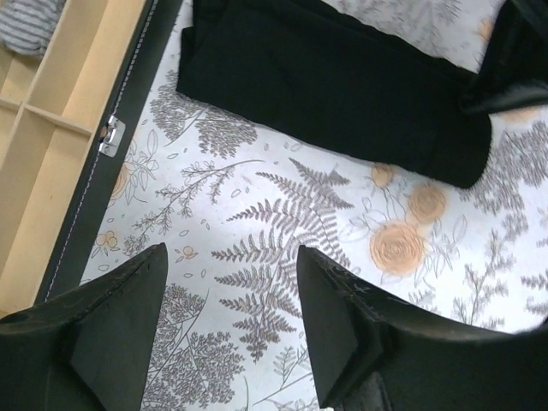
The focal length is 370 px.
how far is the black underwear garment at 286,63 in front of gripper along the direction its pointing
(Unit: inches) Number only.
7.3

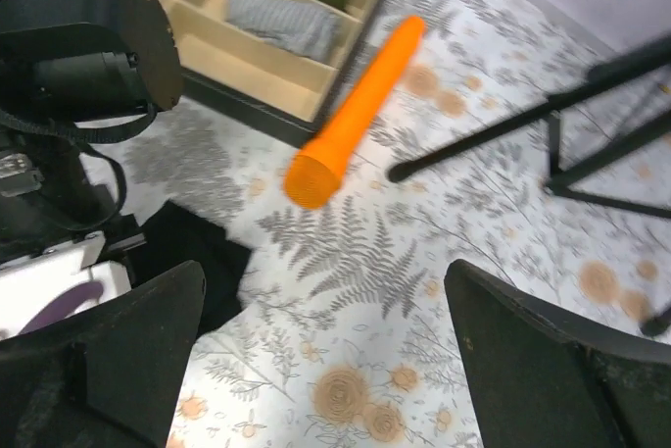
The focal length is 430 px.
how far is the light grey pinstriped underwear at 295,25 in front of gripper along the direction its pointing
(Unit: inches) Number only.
11.2

